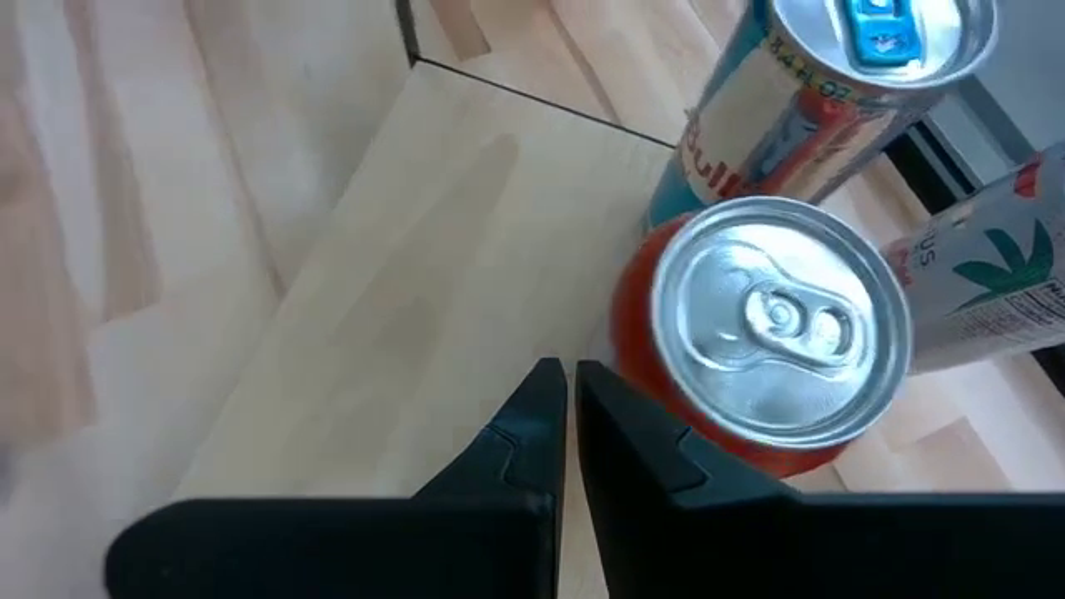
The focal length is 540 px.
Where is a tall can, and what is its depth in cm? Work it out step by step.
Pixel: (759, 316)
Edge pixels: (646, 240), (885, 406)
Apparent size = sqrt((885 - 646)^2 + (406 - 240)^2) = 291 px
Physical size: about 5.9 cm
Depth = focal length * physical size / apparent size = 540 * 5.9 / 291 = 10.9 cm
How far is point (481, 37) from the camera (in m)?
0.339
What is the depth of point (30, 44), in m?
0.333
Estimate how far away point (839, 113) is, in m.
0.126
